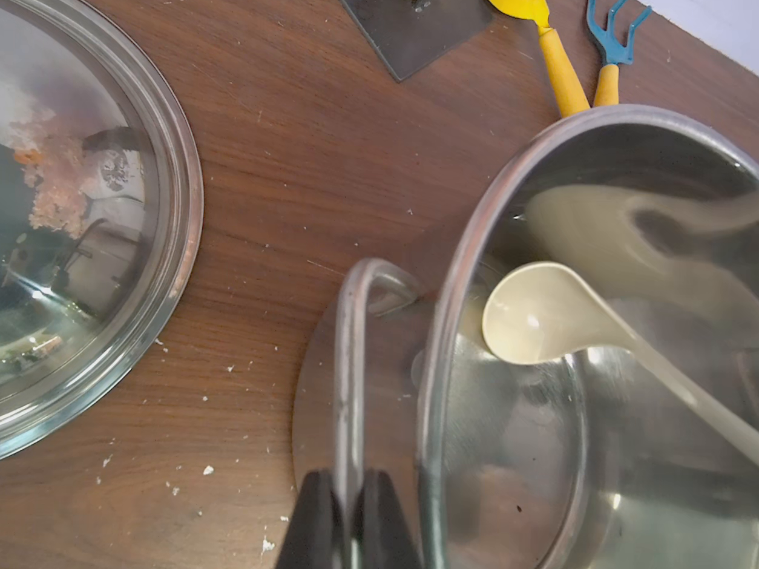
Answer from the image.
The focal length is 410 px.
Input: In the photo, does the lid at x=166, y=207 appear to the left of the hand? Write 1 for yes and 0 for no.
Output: 1
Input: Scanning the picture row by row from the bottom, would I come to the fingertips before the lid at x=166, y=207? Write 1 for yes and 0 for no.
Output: 1
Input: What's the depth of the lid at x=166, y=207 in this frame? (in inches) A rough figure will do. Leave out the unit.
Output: 10
